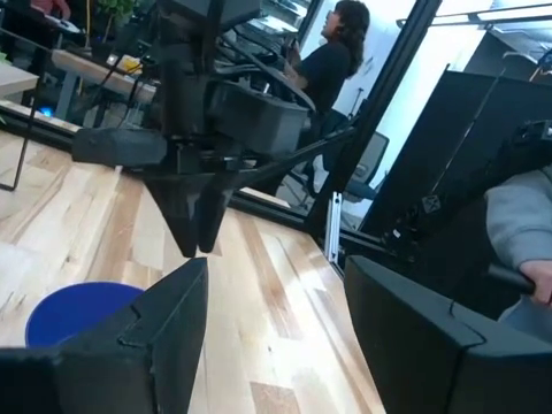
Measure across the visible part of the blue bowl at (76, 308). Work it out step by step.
Physical size ≈ 8.4 cm
Opposite edges: (25, 332), (124, 285)
Size in the image = √((124 - 25)² + (332 - 285)²) = 110 px
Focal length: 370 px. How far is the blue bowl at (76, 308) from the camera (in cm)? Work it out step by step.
Depth = focal length × physical size / size in the image = 370 × 8.4 / 110 = 28.3 cm
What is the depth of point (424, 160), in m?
2.86
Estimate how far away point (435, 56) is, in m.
3.59
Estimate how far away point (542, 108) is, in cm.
213.3
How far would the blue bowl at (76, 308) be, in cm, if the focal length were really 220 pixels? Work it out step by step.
Depth = focal length × physical size / size in the image = 220 × 8.4 / 110 = 16.8 cm
